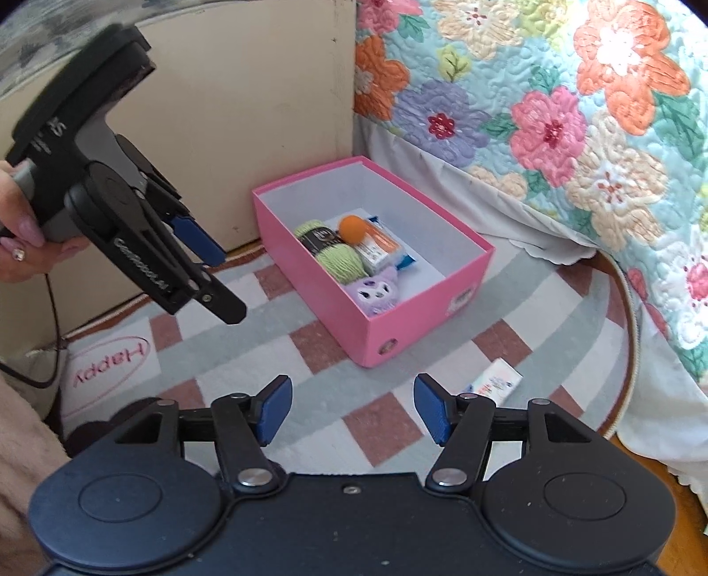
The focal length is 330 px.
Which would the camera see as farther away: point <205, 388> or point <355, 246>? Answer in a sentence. Between point <205, 388> and point <355, 246>, the one lying at greater depth is point <355, 246>.
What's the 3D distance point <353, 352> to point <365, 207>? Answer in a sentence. The real-world distance between point <353, 352> and point <365, 207> is approximately 31.2 cm.
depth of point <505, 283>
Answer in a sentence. The depth of point <505, 283> is 48.7 cm.
